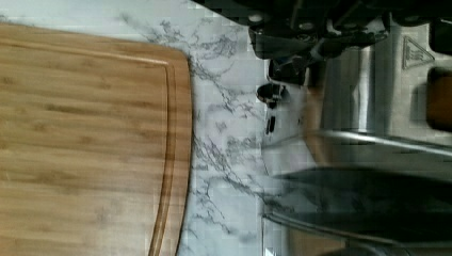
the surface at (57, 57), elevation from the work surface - 0.8 inches
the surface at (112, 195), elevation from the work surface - 0.7 inches
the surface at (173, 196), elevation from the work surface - 0.7 inches
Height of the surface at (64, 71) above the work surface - 0.7 inches
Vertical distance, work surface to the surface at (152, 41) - 0.0 inches
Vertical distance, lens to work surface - 14.5 inches
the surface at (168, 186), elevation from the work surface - 0.6 inches
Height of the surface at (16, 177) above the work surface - 0.8 inches
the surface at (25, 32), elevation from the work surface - 0.8 inches
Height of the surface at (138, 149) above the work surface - 0.7 inches
